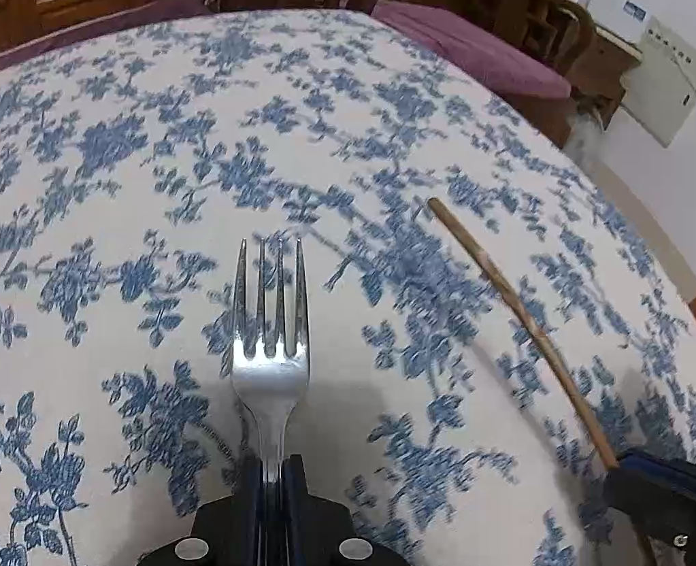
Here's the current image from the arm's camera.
(1) What distance separates the steel fork at [271, 381] from the camera? Use inches. A rough figure will do.
Solution: About 5 in.
(2) Report the point-to-point distance between the chopstick at [512, 303] and the steel fork at [271, 381]. Use inches. A rough figure will do.
Solution: My estimate is 4 in.
(3) Is distance camera to the chopstick at [512, 303] smaller than 3 in?
Solution: no
(4) I want to know how far the spot at [142, 330] is from the spot at [550, 265]. Use inches. A rough figure will do.
Solution: The distance is about 9 in.
(5) Tell me the distance from the camera to the spot at [337, 479]. Use inches. A rough figure will do.
Solution: Depth: 5 in.
(6) The spot at [142, 330] further away than the spot at [450, 528]?
Solution: yes
